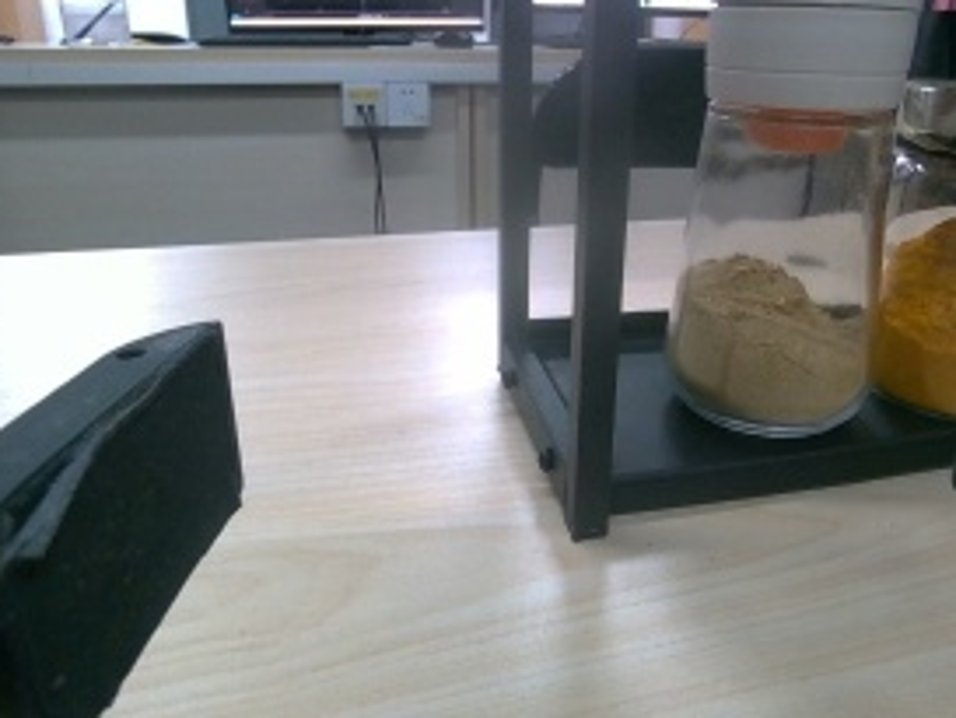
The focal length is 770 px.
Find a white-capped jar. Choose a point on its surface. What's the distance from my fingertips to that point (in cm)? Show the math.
Where the fingertips would meet: pixel (586, 351), depth ≈ 11.4 cm
White-capped jar: pixel (814, 15), depth ≈ 23.0 cm
Ahead = object depth − fingertip depth = 23.0 − 11.4 = 11.6 cm
Right of the fingertips ≈ 7.9 cm
Down from the fingertips ≈ -9.4 cm
Straight-line distance = √(ahead² + right² + down²) = √(11.6² + 7.9² + (-9.4)²) = 16.9 cm
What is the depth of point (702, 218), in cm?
27.5
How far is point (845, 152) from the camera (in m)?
0.247
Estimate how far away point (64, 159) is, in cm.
142.1
